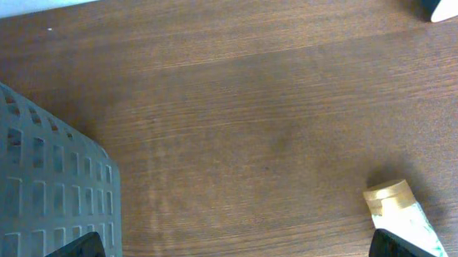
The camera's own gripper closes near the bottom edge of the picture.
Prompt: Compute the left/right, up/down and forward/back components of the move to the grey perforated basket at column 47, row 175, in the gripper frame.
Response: 0.155 m to the left / 0.041 m down / 0.115 m forward.

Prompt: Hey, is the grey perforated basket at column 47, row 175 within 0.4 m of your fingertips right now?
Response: Yes.

